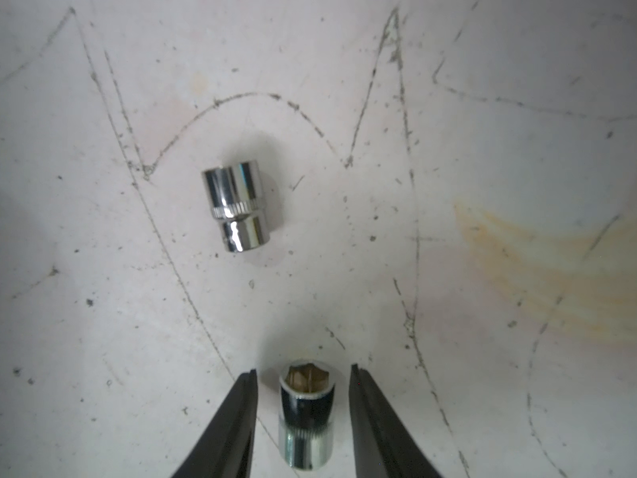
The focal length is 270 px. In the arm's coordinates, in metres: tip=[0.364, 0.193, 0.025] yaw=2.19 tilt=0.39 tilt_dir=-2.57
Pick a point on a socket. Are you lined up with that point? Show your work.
Socket: at (307, 417)
Going straight down, the gripper lands at: (301, 386)
Error right in the picture ~ 0.002 m
Error up in the picture ~ -0.005 m
Picture right, in the arm's axes = (cos(yaw), sin(yaw)) = (cos(2.19), sin(2.19)) = (-0.580, 0.814)
Picture up, in the arm's axes = (-sin(yaw), cos(yaw)) = (-0.814, -0.580)
Move = error right * picture right + error up * picture up = 0.002 * (-0.580, 0.814) + (-0.005) * (-0.814, -0.580) = (0.003, 0.005) m
Goal = tip + move = (0.364, 0.193) + (0.003, 0.005) = (0.367, 0.198) m
Length of the move = sqrt(0.003**2 + 0.005**2) = 0.006 m
Lined up (within 0.02 m)? 0.006 < 0.02, so yes
